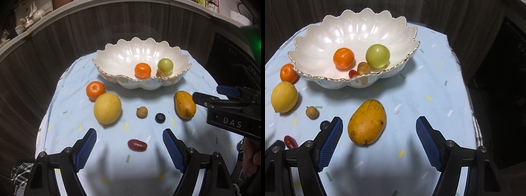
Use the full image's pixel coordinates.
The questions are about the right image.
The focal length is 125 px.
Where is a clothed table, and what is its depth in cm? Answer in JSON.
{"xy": [434, 91], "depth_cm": 22.4}
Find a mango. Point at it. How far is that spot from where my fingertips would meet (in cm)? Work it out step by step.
Where the fingertips would meet: at (380, 119), depth ~ 12.9 cm
Mango: at (367, 122), depth ~ 15.9 cm
Forward = object depth - fingertip depth = 15.9 - 12.9 = 3.0 cm
Right of the fingertips ~ -1.6 cm
Down from the fingertips ~ 1.3 cm
Total distance = sqrt(forward**2 + right**2 + down**2) = sqrt(3.0**2 + (-1.6)**2 + 1.3**2) = 3.6 cm
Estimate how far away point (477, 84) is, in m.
0.615
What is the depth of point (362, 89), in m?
0.233
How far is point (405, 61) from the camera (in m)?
0.182
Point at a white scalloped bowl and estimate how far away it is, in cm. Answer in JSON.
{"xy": [312, 42], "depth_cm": 28.4}
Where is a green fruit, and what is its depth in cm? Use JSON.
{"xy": [378, 56], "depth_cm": 22.7}
